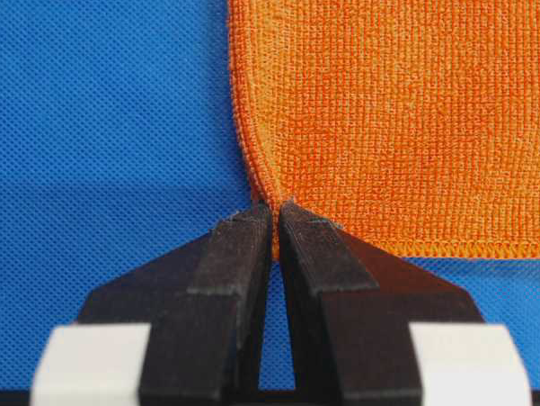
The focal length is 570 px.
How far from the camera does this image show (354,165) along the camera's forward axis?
174 mm

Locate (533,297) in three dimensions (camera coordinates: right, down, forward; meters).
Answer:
(0.077, 0.027, 0.168)

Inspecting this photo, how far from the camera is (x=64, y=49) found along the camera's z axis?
16.0cm

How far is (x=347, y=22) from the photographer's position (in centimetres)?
17.4

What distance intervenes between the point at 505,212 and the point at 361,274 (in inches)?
4.04

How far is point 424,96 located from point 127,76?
0.291ft

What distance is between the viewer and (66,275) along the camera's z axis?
0.163m

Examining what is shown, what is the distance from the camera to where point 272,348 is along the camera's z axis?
16.7 cm

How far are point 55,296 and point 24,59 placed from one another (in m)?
0.068

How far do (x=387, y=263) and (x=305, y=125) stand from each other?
0.280 ft

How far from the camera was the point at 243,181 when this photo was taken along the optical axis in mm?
164

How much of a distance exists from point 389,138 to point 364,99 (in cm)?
1.4

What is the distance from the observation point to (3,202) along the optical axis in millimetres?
161

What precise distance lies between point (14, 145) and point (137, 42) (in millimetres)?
46

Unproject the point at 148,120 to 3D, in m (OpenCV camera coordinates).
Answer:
(-0.035, -0.024, 0.162)

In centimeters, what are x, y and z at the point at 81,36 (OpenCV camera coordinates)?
(-5.4, -4.7, 16.0)

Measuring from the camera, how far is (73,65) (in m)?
0.160

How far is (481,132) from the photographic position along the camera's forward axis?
175 millimetres
